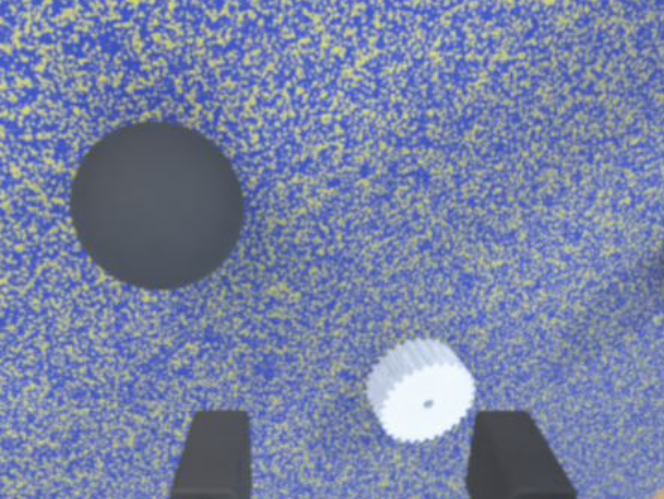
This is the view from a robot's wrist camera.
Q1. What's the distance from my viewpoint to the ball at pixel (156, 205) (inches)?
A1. 6 inches.

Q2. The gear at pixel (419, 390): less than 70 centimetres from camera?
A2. Yes.

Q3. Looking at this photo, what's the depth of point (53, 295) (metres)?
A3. 0.22 metres.

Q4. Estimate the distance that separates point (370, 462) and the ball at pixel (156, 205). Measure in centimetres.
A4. 22 centimetres.

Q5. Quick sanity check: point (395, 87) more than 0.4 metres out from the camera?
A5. No.

